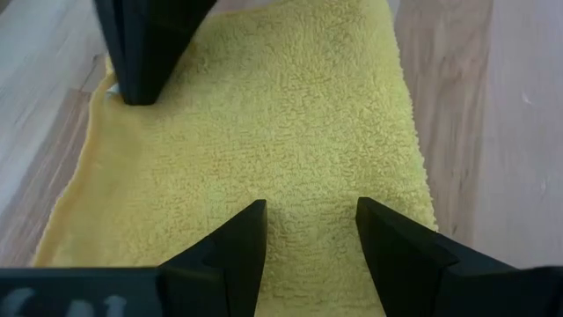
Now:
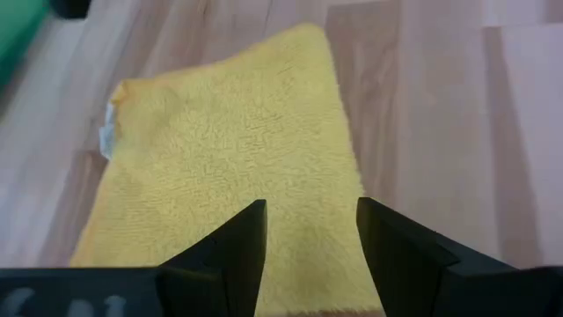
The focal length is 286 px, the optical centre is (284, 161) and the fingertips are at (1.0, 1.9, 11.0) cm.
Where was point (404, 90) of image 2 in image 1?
[494, 81]
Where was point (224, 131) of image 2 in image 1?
[254, 91]
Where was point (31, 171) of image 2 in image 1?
[9, 104]
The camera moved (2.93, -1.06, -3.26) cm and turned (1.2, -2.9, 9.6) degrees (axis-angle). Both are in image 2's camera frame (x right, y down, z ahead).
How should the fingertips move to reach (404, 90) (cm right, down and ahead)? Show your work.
Match in image 1: (494, 81)
Lens distortion: small
Without the rotation = (494, 81) rotated by (-1.2, 2.9, -9.6) degrees = (499, 48)
Disparity in x = 499 - 404 = 95 px
Pixels from centre = 499 - 284 = 215 px
Depth = (focal length * move right - pixels from centre * move ahead) / disparity = (286 * 2.93 - 215 * (-3.26)) / 95 = (837.98 - (-700.9)) / 95 = 1538.88 / 95 = 16.2 cm
Right of the camera = (x - centre x) * depth / focal length = (404 - 284) * 16.2 / 286 = 6.8 cm
Down from the camera = (y - centre y) * depth / focal length = (90 - 161) * 16.2 / 286 = -4.0 cm
From the fingertips = (right, down, depth) - fingertips = (6.8, -4.0, 16.2) - (1.0, 1.9, 11.0) = (5.8, -5.9, 5.2) cm
Between the fingers? no
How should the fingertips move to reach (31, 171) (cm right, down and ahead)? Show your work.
Match in image 1: (9, 104)
Lens distortion: small
Without the rotation = (9, 104) rotated by (-1.2, 2.9, -9.6) degrees = (31, 156)
Disparity in y = 156 - 171 = -15 px
Pixels from centre = 156 - 161 = -5 px
Depth = (focal length * move down - pixels from centre * move ahead) / disparity = (286 * (-1.06) - (-5) * (-3.26)) / (-15) = (-303.16 - 16.3) / (-15) = -319.46 / (-15) = 21.3 cm
Right of the camera ~ -19.1 cm
Down from the camera ~ 0.8 cm
From the fingertips = (right, down, depth) - fingertips = (-19.1, 0.8, 21.3) - (1.0, 1.9, 11.0) = (-20.1, -1.1, 10.3) cm
Between the fingers? no
